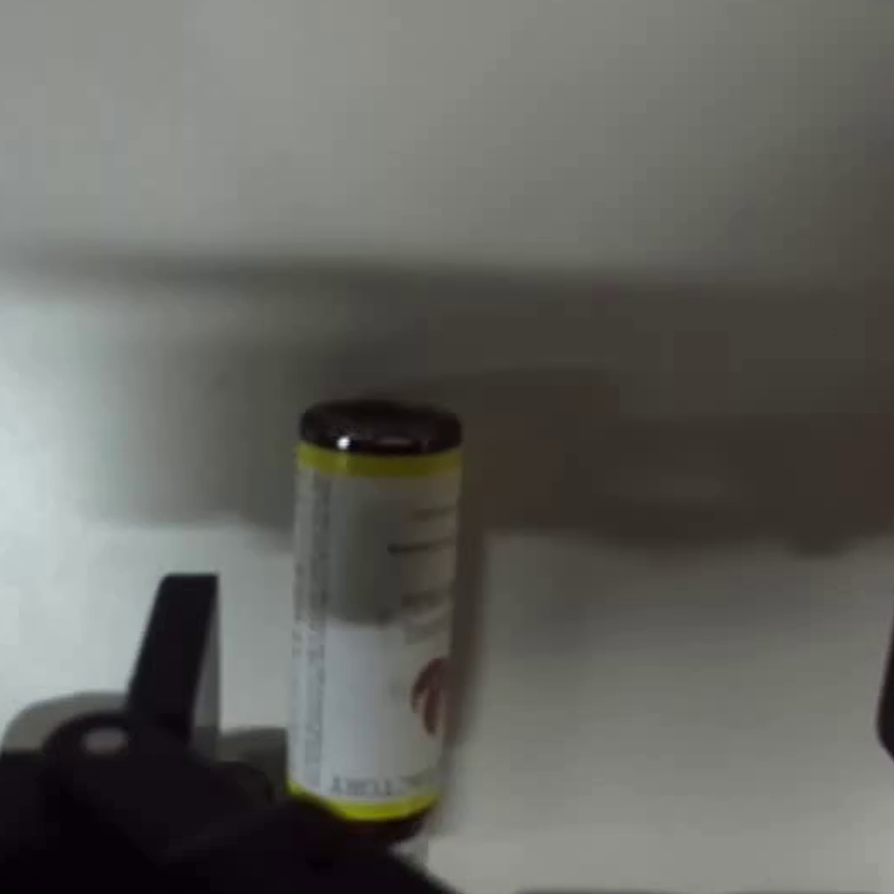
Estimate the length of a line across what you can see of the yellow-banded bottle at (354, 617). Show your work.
Physical size ≈ 2.3 cm
Endpoints: (293, 615), (455, 621)
Apparent size = sqrt((455 - 293)^2 + (621 - 615)^2) = 162 px
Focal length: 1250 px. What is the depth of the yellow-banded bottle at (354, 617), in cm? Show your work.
Depth = focal length * physical size / apparent size = 1250 * 2.3 / 162 = 17.7 cm
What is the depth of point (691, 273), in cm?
18.7
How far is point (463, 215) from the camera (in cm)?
18.4
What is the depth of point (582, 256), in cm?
18.6
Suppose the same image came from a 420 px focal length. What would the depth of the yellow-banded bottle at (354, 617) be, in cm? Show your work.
Depth = focal length * physical size / apparent size = 420 * 2.3 / 162 = 6.0 cm
